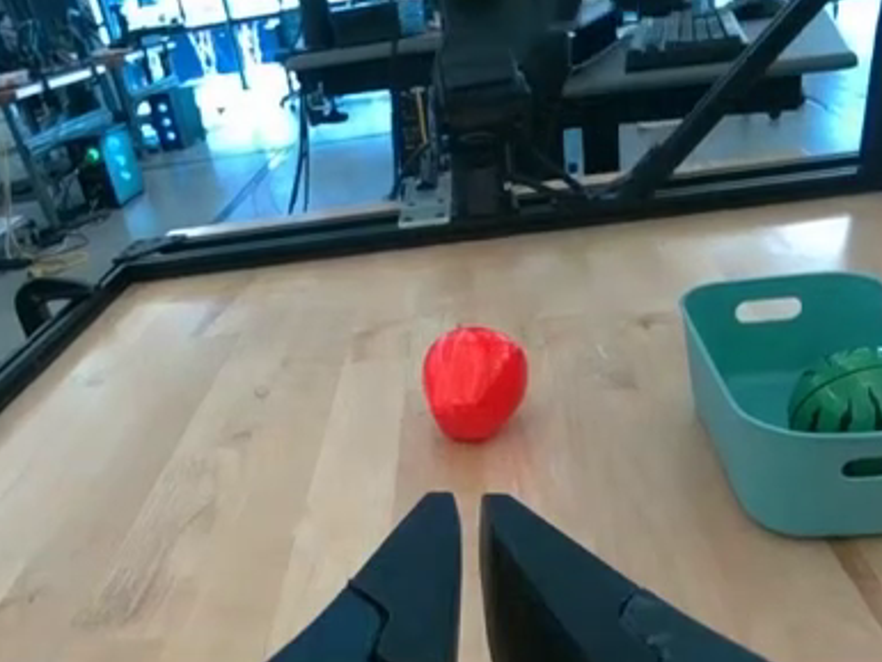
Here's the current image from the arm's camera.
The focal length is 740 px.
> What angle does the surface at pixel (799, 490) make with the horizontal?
86°
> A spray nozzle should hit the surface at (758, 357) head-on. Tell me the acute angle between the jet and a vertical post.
79°
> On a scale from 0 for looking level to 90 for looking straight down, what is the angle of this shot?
25°
